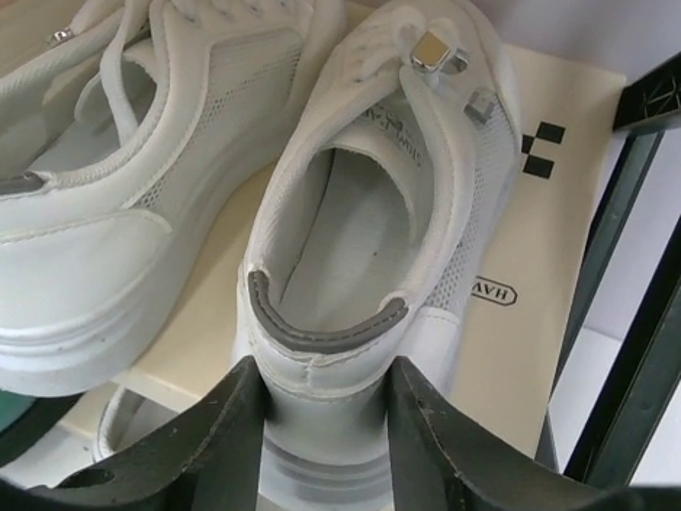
Query: How far back from the lens is the point at x=561, y=179, in m?
Result: 0.263 metres
Query: If I'm looking through this camera, how far away is the point at x=643, y=323, in m?
Result: 0.170 metres
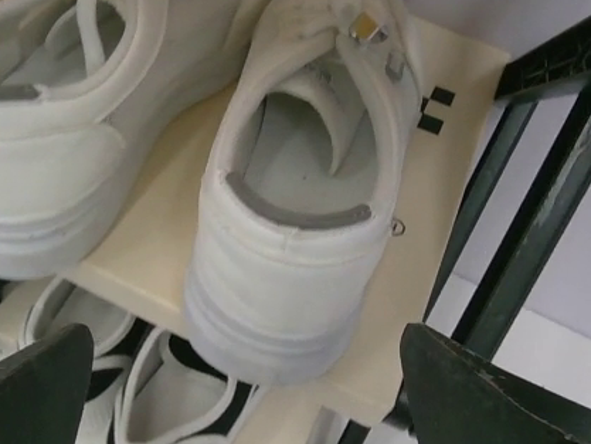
Query: How far back from the lens is the point at x=495, y=67, in m?
Result: 0.345 metres
Query: If I'm looking through this camera, how far away is the point at x=288, y=420, in m?
Result: 0.403 metres
